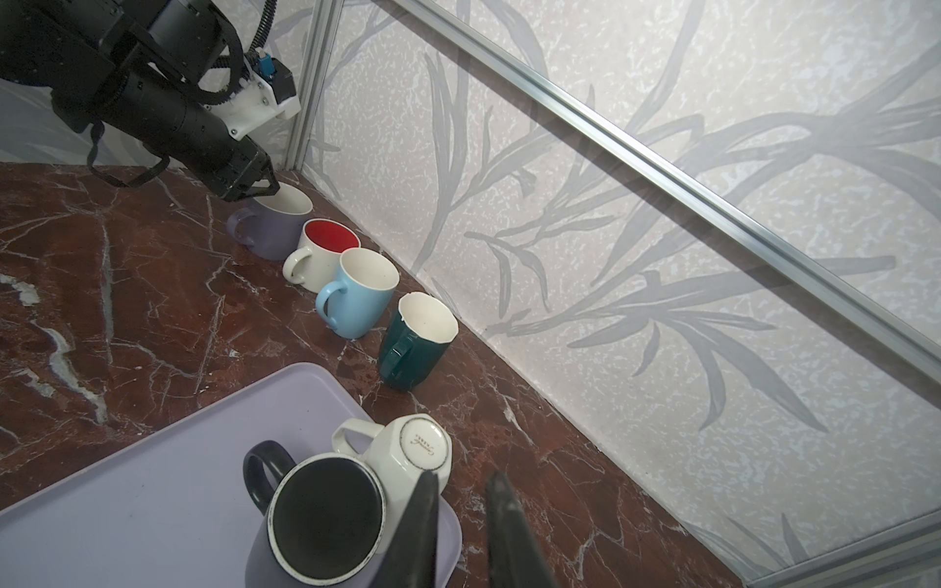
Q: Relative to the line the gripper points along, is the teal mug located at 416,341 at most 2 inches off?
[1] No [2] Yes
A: [1]
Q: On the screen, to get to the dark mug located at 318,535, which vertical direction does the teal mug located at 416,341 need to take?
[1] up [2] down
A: [2]
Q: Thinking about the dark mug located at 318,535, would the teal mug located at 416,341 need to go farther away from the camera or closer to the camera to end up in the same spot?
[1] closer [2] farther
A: [1]
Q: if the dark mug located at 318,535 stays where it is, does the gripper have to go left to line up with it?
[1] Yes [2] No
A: [1]
